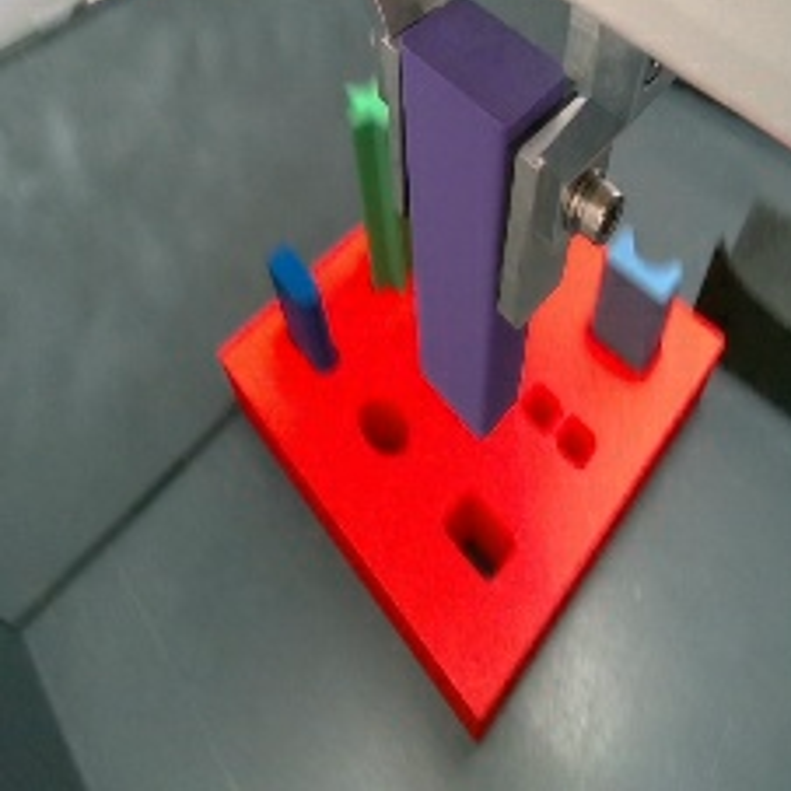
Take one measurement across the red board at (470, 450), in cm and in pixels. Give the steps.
True size ≈ 24.1 cm
Edges: (260, 316), (608, 538)
Size in pixels = √((608 - 260)² + (538 - 316)²) = 413 px
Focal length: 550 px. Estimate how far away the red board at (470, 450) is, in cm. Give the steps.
Depth = focal length · true size / size in pixels = 550 · 24.1 / 413 = 32.1 cm
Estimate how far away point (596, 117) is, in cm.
11.4
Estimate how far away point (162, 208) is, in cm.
36.2
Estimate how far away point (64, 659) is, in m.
0.317
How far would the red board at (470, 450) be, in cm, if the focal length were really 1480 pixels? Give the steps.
Depth = focal length · true size / size in pixels = 1480 · 24.1 / 413 = 86.4 cm
